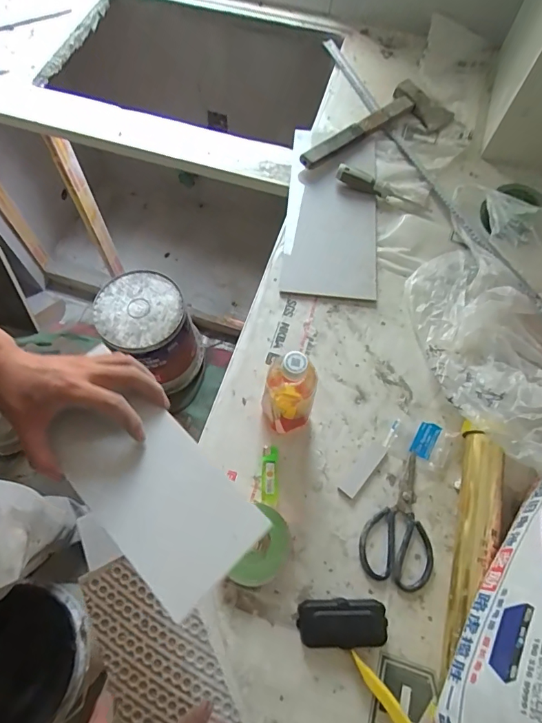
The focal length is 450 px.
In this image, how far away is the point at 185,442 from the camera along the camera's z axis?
508 mm

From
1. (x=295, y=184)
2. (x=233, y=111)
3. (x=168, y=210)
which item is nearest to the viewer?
(x=295, y=184)

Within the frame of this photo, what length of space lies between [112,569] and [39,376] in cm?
27.6

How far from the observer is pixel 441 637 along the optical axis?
1.917ft

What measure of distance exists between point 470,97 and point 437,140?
0.218m

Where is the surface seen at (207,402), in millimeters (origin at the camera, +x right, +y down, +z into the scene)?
(-226, 141, 1582)

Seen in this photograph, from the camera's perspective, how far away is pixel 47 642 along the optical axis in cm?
104.3

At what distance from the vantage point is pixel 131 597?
0.564 m

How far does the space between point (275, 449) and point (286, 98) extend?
41.93 inches

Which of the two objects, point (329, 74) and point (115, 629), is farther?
point (329, 74)

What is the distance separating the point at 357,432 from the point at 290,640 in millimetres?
287

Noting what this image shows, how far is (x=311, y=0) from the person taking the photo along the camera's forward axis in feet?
3.511

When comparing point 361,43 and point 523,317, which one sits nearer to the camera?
point 523,317

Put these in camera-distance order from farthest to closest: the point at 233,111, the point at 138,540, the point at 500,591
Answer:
the point at 233,111, the point at 500,591, the point at 138,540

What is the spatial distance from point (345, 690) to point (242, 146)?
3.041 ft

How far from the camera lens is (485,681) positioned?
44.7 cm

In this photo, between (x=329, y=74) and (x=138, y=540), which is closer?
(x=138, y=540)

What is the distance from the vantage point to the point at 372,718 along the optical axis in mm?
547

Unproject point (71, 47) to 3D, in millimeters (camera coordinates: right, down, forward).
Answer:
(-493, -776, 1059)

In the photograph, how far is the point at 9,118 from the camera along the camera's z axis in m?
0.919

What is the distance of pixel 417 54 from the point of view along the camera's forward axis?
1.079m

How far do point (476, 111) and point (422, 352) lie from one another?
669mm

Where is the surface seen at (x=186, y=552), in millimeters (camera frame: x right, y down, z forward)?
(-85, 190, 452)
